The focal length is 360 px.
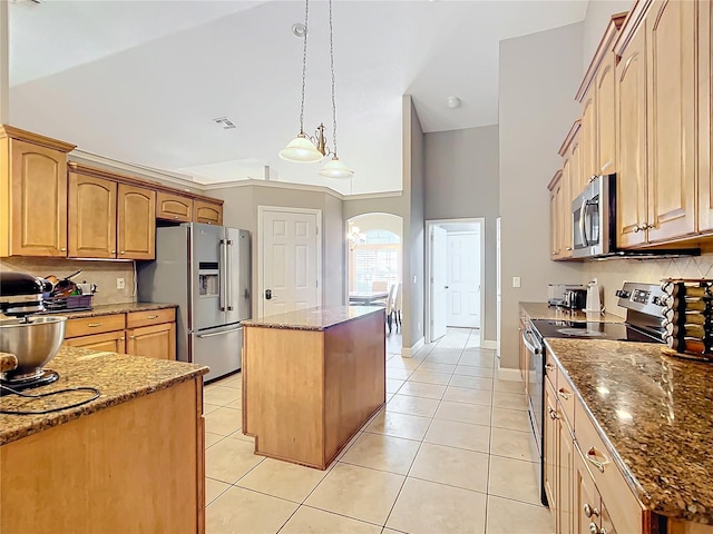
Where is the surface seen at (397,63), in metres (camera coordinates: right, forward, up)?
(0.51, 4.53, 2.53)

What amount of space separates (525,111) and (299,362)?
12.4 ft

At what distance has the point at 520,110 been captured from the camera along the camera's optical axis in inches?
165

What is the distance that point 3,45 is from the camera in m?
2.43

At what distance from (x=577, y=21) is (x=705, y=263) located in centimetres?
361

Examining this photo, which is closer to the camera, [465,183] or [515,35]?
[515,35]

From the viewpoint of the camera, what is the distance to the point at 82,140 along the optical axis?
5.54m

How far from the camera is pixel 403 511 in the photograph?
6.31ft

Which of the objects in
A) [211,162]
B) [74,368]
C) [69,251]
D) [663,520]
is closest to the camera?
[663,520]

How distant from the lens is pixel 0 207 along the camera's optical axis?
2762 mm

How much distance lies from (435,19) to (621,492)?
15.0 ft

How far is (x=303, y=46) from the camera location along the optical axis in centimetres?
417

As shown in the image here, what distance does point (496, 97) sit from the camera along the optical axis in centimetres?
516

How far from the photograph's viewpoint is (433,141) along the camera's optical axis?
6.11 metres

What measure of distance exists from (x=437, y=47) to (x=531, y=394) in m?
4.01

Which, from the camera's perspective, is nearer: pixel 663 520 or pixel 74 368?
pixel 663 520

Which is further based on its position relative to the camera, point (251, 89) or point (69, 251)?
point (251, 89)

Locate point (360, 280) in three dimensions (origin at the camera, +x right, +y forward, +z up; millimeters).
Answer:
(122, 11414, -436)

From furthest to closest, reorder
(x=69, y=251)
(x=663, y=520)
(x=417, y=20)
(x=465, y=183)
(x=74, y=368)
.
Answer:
(x=465, y=183) → (x=417, y=20) → (x=69, y=251) → (x=74, y=368) → (x=663, y=520)

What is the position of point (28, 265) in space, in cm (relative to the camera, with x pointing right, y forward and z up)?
(-286, 318, 1)

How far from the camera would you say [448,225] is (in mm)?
6723

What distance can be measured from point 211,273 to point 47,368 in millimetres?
2900

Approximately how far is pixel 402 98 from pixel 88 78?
397 cm
